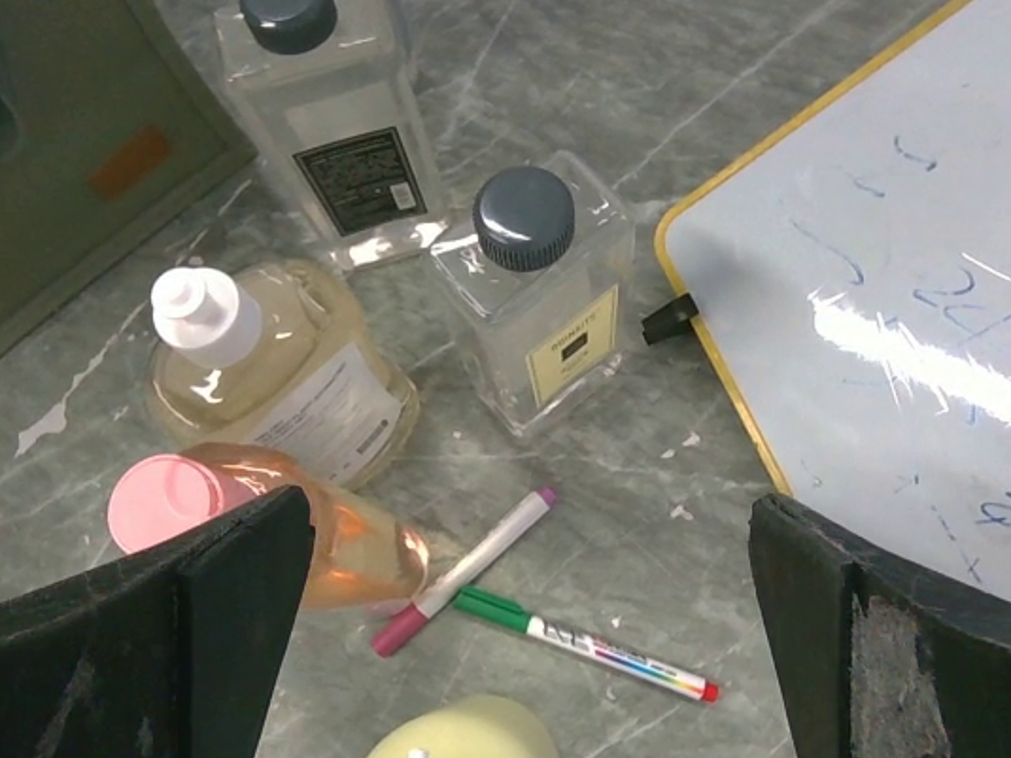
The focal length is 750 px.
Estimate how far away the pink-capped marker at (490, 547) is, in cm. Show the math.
Actual size ~ 12.2 cm
Edges: (377, 650), (553, 490)
Size in pixels = sqrt((553 - 377)**2 + (650 - 490)**2) = 238 px
Depth = focal length * actual size / size in pixels = 750 * 12.2 / 238 = 38.4 cm
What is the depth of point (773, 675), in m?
0.38
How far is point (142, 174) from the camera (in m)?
0.45
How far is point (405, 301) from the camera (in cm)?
44.6
